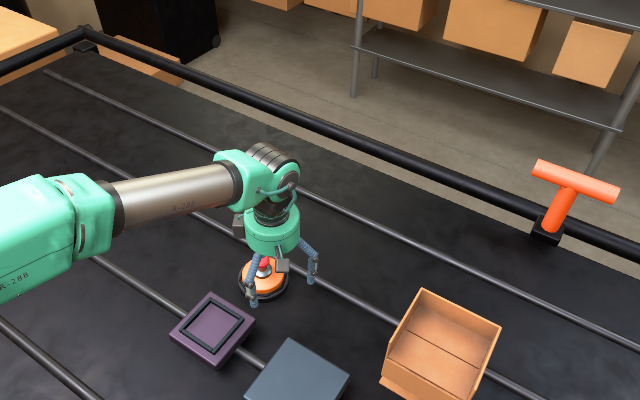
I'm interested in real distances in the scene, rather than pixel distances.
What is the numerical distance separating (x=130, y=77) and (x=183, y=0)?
1.721 metres

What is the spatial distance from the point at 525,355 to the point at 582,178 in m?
0.415

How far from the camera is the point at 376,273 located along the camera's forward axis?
1.149 meters

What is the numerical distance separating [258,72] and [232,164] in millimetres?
2893

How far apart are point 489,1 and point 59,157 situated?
207.9cm

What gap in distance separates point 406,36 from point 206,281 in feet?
8.067

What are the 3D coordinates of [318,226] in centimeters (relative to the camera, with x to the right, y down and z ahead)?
(-0.4, 6.9, 125.3)

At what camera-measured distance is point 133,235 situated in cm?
121.5

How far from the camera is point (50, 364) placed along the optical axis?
951 mm

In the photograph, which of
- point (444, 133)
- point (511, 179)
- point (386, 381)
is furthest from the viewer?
point (444, 133)

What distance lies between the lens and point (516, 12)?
7.727 feet

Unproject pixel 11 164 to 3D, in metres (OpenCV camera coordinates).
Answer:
(-0.900, -0.104, 1.396)

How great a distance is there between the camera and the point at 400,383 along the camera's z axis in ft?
2.977

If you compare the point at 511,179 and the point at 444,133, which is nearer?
the point at 511,179

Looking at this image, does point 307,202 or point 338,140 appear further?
point 338,140

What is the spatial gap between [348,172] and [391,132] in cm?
162.8

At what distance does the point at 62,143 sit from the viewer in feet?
4.762

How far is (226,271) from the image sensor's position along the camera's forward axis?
1142 mm

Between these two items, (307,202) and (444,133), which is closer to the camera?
(307,202)

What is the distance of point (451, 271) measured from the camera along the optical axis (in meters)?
1.159

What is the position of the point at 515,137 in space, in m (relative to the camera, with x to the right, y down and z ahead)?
(1.207, -0.386, 2.956)

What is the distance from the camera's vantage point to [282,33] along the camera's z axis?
3879 mm

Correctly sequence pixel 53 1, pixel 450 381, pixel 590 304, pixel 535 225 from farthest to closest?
pixel 53 1 > pixel 535 225 > pixel 590 304 > pixel 450 381
